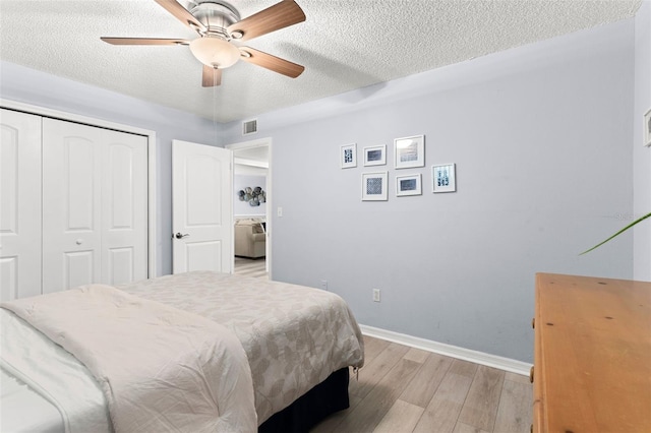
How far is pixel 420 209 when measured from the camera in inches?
105

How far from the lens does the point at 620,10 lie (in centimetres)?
185

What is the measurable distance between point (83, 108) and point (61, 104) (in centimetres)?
16

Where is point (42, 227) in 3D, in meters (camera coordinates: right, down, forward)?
(-2.41, 0.09, 2.67)

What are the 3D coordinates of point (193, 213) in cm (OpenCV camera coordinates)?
(-153, -3, 364)

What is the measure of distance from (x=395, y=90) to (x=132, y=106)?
8.74ft

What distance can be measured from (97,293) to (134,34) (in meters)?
1.66

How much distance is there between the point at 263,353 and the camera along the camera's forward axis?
130cm

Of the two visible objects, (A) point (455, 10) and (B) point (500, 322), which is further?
(B) point (500, 322)

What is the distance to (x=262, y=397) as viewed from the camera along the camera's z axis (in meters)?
1.25

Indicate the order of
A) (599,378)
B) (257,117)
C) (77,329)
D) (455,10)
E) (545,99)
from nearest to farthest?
(599,378), (77,329), (455,10), (545,99), (257,117)

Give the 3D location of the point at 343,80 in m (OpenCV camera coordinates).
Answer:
(0.16, -1.22, 2.82)

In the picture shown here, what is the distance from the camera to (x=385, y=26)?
2.00 metres

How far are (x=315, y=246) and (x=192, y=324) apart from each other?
2103 mm

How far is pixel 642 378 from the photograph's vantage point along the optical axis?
0.55m

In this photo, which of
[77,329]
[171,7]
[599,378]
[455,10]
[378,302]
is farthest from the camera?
[378,302]

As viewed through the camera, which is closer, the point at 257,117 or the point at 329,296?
the point at 329,296

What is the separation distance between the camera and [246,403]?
1098 millimetres

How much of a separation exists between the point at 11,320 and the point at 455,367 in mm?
2603

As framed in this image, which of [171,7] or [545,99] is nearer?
[171,7]

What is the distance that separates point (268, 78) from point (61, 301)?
2234mm

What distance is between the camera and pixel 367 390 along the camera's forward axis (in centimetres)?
200

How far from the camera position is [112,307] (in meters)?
1.48
